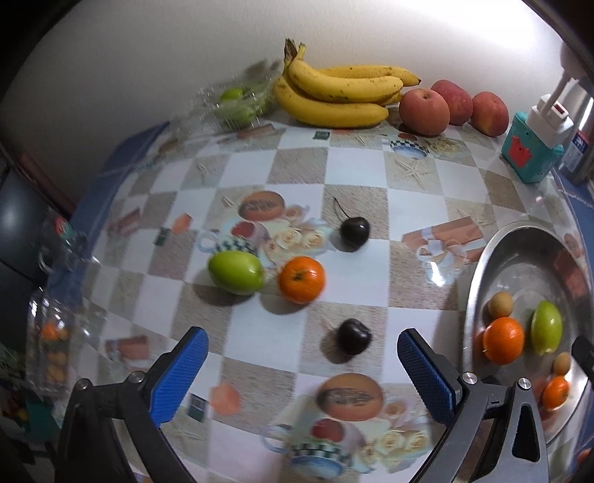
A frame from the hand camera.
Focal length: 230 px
### After trading the spots of the dark cherry located at (353,341) and the green fruit located at (236,272), which way would the dark cherry located at (353,341) have moved in the picture, left or right?
left

### Using column numbers that increase to the right, is the column of the green fruit located at (236,272) the smaller number compared with the dark cherry located at (353,341)?
yes

